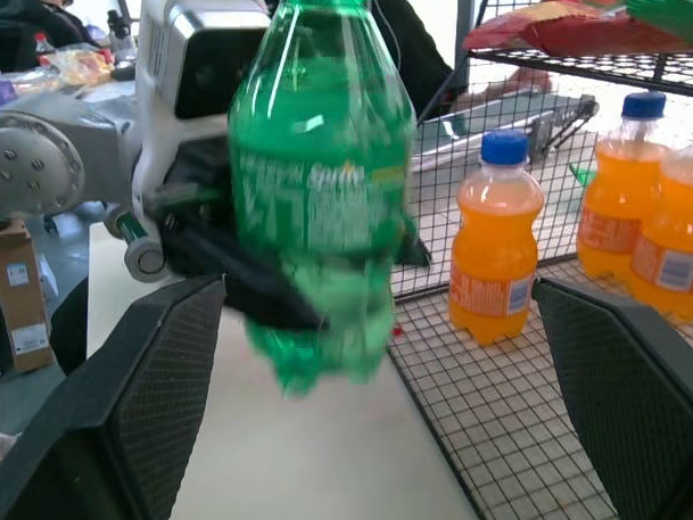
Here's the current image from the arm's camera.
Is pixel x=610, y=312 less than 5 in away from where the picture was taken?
Yes.
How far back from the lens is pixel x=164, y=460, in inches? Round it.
3 in.
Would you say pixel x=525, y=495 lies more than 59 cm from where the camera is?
No.
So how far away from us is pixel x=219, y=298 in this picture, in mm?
95 mm.
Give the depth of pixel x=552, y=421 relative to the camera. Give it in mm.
297 mm.
